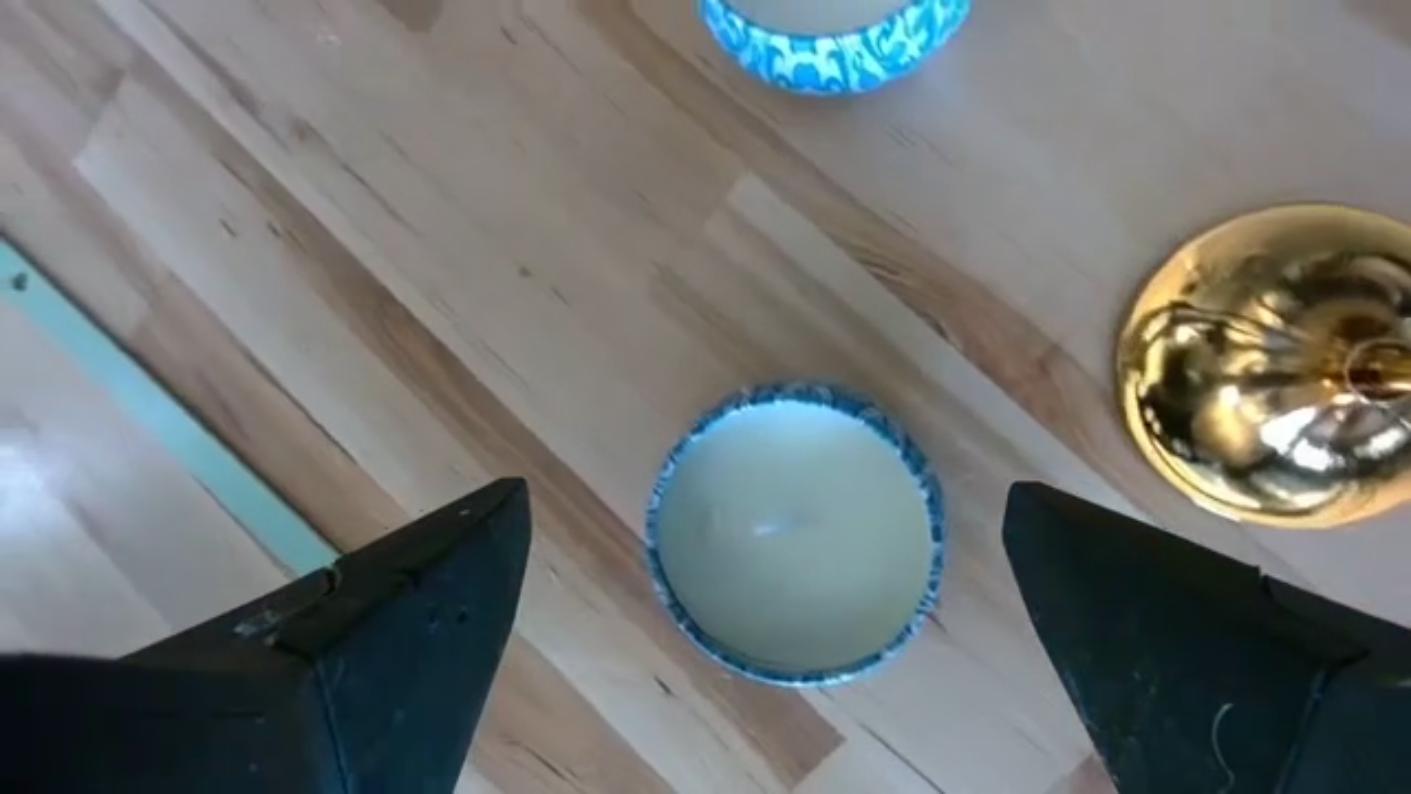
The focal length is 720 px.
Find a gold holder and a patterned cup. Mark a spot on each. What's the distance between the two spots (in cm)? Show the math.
Gold holder: pixel (1266, 334), depth ≈ 13.9 cm
Patterned cup: pixel (796, 528), depth ≈ 14.4 cm
Offset across the image ≈ 10.0 cm
Depth offset = 14.4 - 13.9 = 0.5 cm
Straight-line distance = √(offset across the image² + depth offset²) = √(10.0² + 0.5²) = 10.0 cm
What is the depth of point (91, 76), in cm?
21.6
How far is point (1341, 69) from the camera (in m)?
0.143
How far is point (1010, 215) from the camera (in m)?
0.159
